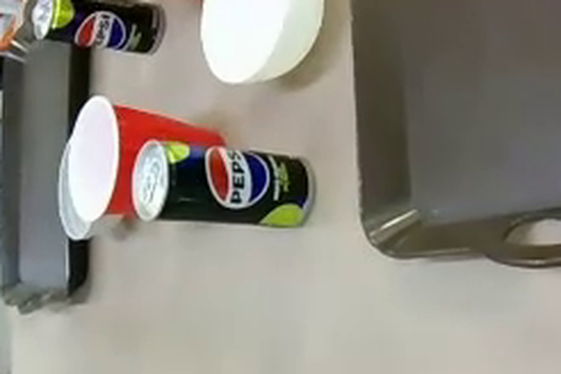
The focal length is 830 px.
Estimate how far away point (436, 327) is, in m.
0.47
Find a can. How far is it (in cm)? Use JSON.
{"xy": [183, 181], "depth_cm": 51.0}
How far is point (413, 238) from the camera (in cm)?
46.7
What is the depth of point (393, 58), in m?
0.49
